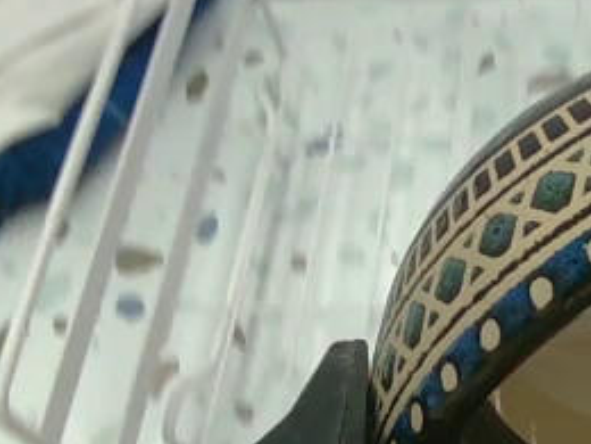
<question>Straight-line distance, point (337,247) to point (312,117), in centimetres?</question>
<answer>Roughly 7.9 centimeters.</answer>
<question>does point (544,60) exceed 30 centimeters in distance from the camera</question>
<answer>Yes.</answer>
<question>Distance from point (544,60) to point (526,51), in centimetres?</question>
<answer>Roughly 1.2 centimeters.</answer>
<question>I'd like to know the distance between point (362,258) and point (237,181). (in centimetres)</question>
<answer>Roughly 8.1 centimeters.</answer>
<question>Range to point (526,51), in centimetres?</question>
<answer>Roughly 45.3 centimeters.</answer>
